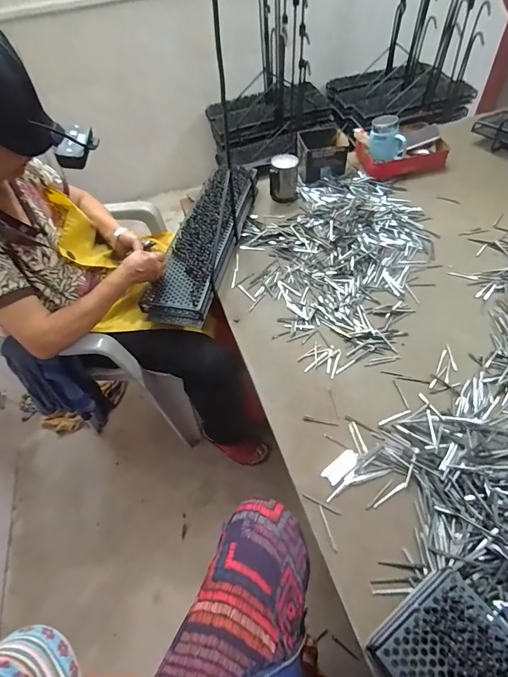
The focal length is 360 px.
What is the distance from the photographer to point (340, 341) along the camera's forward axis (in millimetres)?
803

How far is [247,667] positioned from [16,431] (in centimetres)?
119.6

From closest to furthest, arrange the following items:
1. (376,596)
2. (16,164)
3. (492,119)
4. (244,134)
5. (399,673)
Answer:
(399,673) < (376,596) < (16,164) < (492,119) < (244,134)

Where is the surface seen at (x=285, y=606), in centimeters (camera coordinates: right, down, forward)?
(4.4, 37.2, 50.5)

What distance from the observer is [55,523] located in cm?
110.9

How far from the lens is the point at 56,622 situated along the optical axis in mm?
961

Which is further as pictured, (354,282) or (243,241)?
(243,241)

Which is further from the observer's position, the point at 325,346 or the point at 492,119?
the point at 492,119

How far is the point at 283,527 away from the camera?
562mm

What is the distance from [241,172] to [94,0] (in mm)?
1410

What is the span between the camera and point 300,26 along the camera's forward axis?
4.573 feet

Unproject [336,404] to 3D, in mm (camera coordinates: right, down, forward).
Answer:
(162, 130, 714)

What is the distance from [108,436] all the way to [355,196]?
1144 mm

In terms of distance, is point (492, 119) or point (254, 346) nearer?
point (254, 346)

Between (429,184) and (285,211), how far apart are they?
47.4 centimetres

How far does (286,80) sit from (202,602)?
193.4 cm

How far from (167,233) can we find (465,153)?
1035mm

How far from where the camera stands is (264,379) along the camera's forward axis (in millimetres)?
745

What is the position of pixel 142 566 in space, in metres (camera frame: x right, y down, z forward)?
(-0.320, 0.652, 1.041)

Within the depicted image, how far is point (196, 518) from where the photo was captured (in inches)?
43.54

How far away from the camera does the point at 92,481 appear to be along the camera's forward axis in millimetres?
1187

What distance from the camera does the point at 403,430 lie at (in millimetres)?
668

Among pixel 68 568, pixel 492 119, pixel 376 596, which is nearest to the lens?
pixel 376 596
